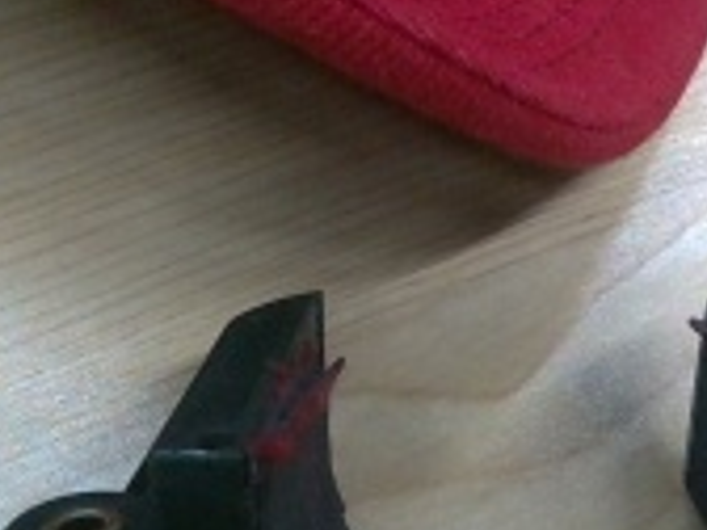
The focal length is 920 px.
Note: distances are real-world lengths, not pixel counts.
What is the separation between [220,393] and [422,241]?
0.051 metres

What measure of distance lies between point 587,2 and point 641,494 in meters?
0.069

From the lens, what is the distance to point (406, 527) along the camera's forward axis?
10.2 centimetres

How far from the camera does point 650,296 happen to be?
0.115 metres

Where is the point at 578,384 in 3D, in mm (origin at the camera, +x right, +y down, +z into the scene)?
(28, 15, 109)

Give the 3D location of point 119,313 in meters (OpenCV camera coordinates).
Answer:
(-0.029, 0.006, 0.118)

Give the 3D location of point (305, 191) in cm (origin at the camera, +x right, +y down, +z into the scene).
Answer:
(-0.6, -1.0, 12.6)

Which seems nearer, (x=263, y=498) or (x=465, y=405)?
(x=263, y=498)

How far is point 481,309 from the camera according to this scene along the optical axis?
11.6cm

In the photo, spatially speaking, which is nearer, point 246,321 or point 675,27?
point 246,321

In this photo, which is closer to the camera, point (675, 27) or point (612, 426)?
point (612, 426)

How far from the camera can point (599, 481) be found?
10.3 centimetres

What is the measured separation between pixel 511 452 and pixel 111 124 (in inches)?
2.87

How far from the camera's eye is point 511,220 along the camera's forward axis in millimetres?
122

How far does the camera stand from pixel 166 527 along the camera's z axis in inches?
2.67

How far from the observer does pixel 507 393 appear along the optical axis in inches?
4.31

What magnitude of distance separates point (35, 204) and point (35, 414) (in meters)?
0.031

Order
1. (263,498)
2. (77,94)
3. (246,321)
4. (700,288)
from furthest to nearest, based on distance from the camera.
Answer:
(77,94) → (700,288) → (246,321) → (263,498)

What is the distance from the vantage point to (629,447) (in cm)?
10.5

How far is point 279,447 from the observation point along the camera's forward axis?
0.072m

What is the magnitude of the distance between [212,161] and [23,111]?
0.096 ft

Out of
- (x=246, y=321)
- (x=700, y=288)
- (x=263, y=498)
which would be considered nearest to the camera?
(x=263, y=498)
